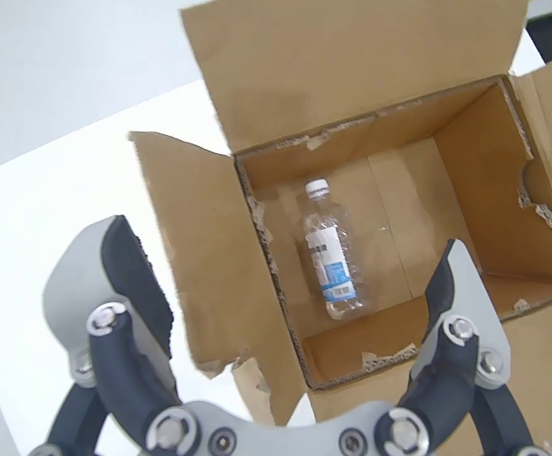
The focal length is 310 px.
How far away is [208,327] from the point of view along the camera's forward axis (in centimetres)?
18.7

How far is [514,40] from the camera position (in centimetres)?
27.7

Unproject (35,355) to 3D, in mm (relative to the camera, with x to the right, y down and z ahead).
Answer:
(-344, 182, 435)

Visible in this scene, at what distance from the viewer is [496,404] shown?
0.073 metres

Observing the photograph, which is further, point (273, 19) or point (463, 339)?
point (273, 19)

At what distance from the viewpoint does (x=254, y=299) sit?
0.246m

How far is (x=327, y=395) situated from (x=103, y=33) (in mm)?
1411

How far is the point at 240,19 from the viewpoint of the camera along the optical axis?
21.7 centimetres

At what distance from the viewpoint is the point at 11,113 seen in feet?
3.623

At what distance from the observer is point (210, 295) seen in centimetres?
19.5

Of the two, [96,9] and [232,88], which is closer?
[232,88]

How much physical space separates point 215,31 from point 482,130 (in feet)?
1.058

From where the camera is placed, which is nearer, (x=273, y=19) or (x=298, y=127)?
(x=273, y=19)

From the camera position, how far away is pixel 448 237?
44.1cm

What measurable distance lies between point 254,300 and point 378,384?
0.466 feet

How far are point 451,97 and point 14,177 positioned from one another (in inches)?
23.65

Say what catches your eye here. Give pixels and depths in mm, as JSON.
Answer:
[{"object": "box", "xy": [371, 45], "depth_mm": 252}, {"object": "bottle", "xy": [330, 256], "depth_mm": 382}]

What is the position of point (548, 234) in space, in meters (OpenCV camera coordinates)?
(0.288, 0.007, 0.300)
